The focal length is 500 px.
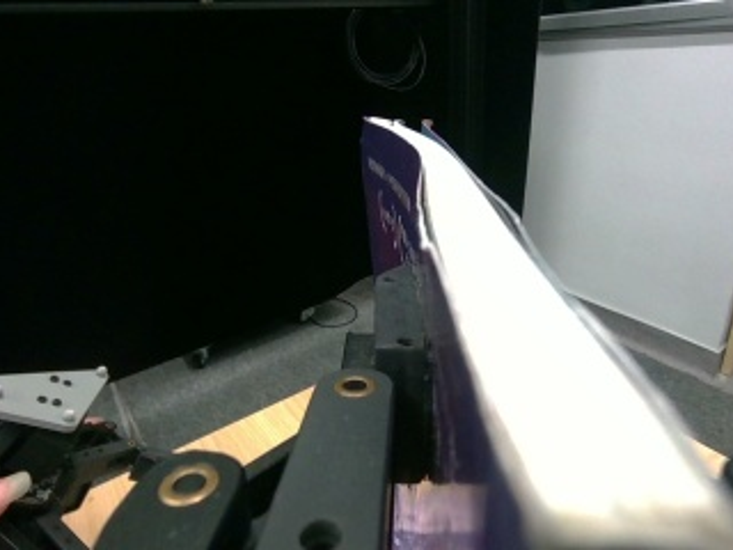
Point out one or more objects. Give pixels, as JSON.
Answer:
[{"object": "book", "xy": [532, 344]}]

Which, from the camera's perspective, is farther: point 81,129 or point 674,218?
point 674,218

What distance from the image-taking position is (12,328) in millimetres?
1176

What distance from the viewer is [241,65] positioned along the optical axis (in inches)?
48.55

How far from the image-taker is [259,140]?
1.341 m

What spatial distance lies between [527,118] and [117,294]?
119.0cm

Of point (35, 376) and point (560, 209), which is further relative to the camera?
point (560, 209)

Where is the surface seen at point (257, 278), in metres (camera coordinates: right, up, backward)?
(-0.324, -0.010, -1.516)

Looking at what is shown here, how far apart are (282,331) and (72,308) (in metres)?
0.711

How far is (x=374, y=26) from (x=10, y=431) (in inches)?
54.25

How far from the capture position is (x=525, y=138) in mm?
1401

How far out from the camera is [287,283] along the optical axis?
5.221ft

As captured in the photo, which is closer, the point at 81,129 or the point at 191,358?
the point at 81,129

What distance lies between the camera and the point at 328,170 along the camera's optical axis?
1502 mm

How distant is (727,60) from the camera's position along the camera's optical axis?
113.1 centimetres

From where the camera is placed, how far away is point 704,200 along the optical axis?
126.6 centimetres

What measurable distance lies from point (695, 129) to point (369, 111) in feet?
2.889

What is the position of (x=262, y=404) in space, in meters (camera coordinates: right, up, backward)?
(-0.296, -0.371, -1.443)
